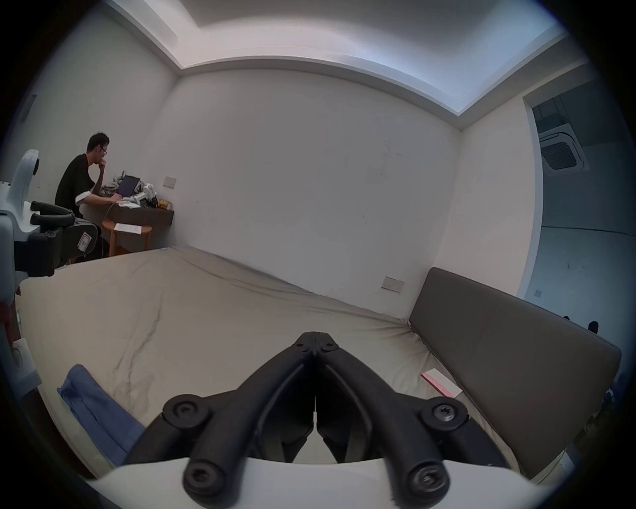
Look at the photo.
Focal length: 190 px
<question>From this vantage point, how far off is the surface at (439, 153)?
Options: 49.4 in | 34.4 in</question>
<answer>49.4 in</answer>
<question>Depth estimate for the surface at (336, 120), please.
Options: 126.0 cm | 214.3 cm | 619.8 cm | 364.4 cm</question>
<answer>126.0 cm</answer>
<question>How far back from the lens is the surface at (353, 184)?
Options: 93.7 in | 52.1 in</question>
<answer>52.1 in</answer>
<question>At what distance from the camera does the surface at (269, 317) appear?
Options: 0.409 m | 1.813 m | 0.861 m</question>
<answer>0.861 m</answer>
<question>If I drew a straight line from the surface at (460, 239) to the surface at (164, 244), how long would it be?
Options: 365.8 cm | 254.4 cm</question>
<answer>254.4 cm</answer>
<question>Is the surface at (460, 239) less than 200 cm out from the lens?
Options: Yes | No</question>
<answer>Yes</answer>
